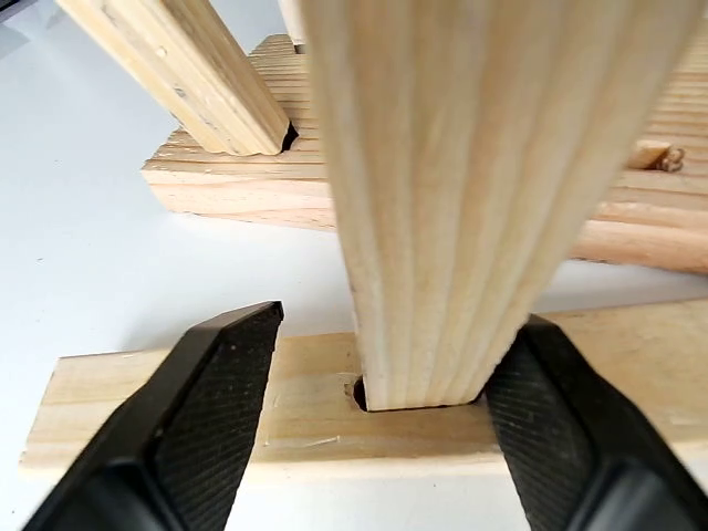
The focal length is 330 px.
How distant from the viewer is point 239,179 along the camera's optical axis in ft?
0.487

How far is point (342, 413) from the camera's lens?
9.0cm

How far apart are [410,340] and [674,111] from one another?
0.145 meters

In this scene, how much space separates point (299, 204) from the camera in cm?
14.8

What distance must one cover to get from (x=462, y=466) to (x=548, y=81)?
8.1 centimetres

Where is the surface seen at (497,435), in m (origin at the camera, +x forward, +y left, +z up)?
(0.077, -0.031, -0.034)

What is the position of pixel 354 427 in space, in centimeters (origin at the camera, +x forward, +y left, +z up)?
(8.7, 0.2, -3.7)

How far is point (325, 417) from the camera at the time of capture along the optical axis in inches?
3.54

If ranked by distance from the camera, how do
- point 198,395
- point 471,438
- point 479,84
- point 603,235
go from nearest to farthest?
point 479,84
point 198,395
point 471,438
point 603,235

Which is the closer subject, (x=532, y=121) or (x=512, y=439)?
(x=532, y=121)

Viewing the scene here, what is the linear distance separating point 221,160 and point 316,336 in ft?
0.341

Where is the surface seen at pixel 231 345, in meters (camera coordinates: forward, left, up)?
(0.069, 0.027, -0.012)

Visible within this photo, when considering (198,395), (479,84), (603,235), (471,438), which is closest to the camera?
(479,84)

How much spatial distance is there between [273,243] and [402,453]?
0.107m

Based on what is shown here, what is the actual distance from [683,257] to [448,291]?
11.1cm

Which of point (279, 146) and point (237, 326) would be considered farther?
point (279, 146)

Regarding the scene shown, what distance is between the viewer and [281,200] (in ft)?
0.489

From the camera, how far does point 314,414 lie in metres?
0.091

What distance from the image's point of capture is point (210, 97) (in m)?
0.129

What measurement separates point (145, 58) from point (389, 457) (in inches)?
6.02

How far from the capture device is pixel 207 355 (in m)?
0.062

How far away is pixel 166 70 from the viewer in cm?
12.2
